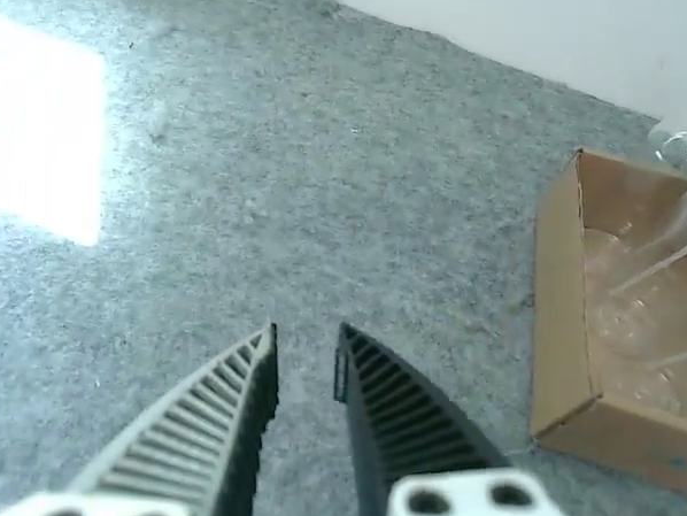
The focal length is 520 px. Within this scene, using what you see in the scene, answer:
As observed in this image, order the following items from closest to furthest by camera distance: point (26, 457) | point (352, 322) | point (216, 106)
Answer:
point (26, 457) < point (352, 322) < point (216, 106)

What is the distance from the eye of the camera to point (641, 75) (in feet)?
1.490

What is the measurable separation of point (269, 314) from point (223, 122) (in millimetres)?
174

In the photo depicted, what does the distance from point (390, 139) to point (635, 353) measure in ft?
0.725

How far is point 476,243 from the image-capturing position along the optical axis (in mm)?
346

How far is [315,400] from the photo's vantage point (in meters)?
0.262

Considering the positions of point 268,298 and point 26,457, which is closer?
point 26,457

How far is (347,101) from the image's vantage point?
42.5 cm

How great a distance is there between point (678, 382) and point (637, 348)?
0.087ft

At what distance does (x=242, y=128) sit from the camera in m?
0.388

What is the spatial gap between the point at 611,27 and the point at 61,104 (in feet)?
1.456

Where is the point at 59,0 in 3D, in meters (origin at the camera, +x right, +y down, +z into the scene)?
(-0.260, -0.236, 0.472)

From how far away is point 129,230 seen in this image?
31.3 cm

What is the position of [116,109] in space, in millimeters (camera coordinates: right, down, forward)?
(-168, -110, 383)

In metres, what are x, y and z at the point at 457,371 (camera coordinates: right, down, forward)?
(0.062, 0.062, 0.284)

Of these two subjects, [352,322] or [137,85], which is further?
[137,85]

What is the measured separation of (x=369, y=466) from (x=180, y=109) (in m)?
0.363

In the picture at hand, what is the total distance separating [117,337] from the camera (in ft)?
0.881

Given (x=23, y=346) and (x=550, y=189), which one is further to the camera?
(x=550, y=189)

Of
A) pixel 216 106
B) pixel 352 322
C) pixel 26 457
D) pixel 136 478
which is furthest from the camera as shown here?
pixel 216 106

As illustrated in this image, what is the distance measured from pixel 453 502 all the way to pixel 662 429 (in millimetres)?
189

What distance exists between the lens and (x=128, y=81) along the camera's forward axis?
40.7 centimetres

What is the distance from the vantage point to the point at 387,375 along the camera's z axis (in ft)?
0.362
